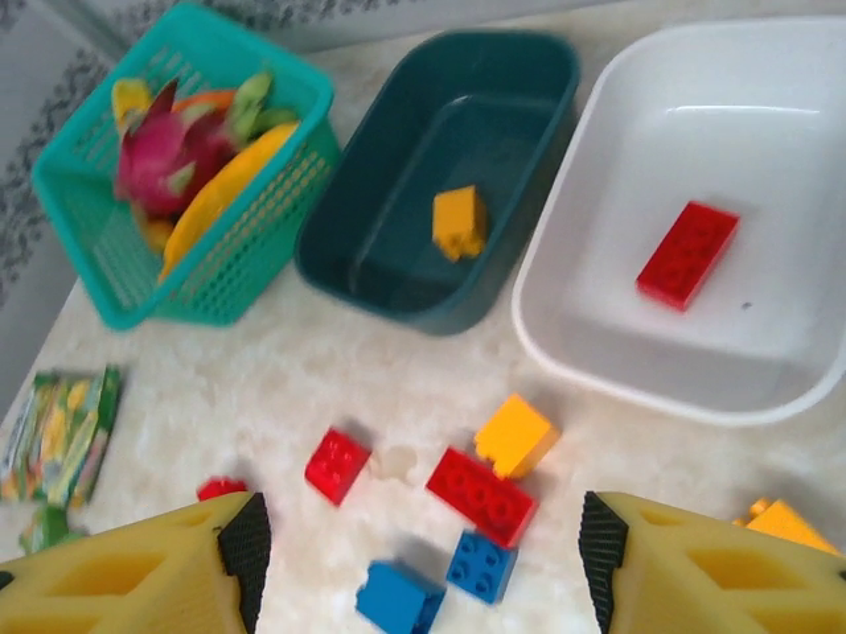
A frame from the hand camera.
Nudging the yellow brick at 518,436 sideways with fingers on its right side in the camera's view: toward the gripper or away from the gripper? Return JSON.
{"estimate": "toward the gripper"}
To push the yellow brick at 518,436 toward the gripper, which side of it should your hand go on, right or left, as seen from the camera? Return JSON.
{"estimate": "right"}
